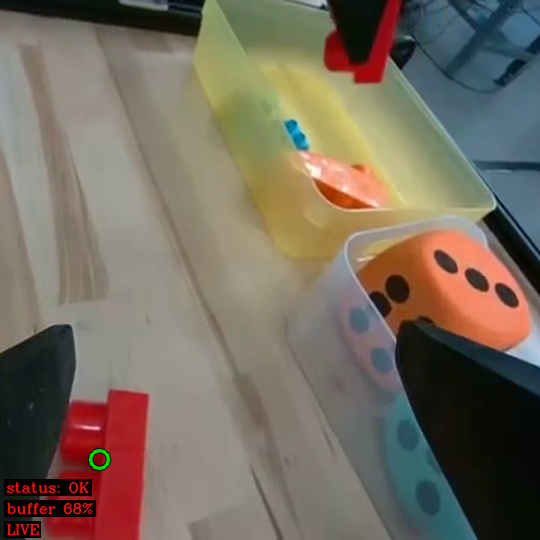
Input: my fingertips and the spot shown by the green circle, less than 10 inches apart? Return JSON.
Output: {"value": true}
